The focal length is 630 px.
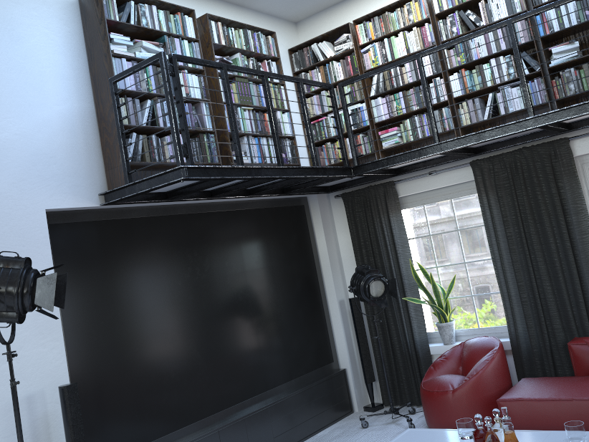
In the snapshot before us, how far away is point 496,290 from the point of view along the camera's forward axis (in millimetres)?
6459

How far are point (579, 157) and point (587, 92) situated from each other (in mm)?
669

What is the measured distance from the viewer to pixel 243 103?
19.8ft

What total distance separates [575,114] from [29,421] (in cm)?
448

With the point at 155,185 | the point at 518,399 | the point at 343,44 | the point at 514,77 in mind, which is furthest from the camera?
the point at 343,44

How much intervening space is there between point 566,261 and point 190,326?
134 inches

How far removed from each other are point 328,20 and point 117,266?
3.91 meters

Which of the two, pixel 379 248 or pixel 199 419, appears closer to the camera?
pixel 199 419

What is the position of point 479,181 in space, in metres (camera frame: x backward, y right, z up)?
(-6.24, 1.81, 0.39)

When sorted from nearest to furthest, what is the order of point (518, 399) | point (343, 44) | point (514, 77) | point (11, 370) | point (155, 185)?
point (11, 370) < point (155, 185) < point (518, 399) < point (514, 77) < point (343, 44)

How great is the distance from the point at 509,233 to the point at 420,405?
2.07 metres

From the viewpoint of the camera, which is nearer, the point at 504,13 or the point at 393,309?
the point at 504,13

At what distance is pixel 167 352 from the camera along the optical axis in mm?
5293

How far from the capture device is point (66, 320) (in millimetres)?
4619

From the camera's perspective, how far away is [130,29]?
513 centimetres

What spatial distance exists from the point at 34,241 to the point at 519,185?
4.27 m

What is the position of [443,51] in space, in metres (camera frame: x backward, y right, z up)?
(-6.17, 1.47, 1.67)

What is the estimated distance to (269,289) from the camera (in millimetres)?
6442

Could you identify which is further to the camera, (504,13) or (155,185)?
(504,13)

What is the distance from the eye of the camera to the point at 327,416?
669 cm

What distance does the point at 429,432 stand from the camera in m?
5.08

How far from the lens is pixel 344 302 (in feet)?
23.8

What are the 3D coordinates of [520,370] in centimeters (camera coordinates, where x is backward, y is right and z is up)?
(-615, 215, -141)
